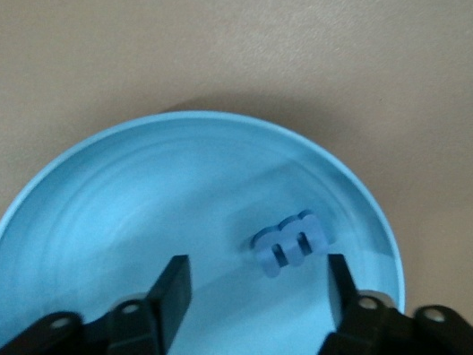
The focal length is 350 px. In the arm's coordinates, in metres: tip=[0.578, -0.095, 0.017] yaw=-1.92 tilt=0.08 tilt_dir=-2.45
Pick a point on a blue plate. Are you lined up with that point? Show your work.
Blue plate: pixel (159, 186)
Going straight down, the gripper lands at: (258, 256)
Gap right in the image ≈ -0.047 m
Gap up in the image ≈ 0.036 m
Image right, in the arm's axes = (cos(yaw), sin(yaw)) = (cos(-1.92), sin(-1.92)) = (-0.342, -0.940)
Image up, in the arm's axes = (-sin(yaw), cos(yaw)) = (0.940, -0.342)
Move = gap right × image right + gap up × image up = -0.047 × (-0.342, -0.940) + 0.036 × (0.940, -0.342) = (0.050, 0.032) m
Goal = tip + move = (0.578, -0.095) + (0.050, 0.032) = (0.628, -0.063) m
Distance to move = √(0.050² + 0.032²) = 0.059 m
Lined up (within 0.02 m)? 0.059 ≥ 0.02, so no
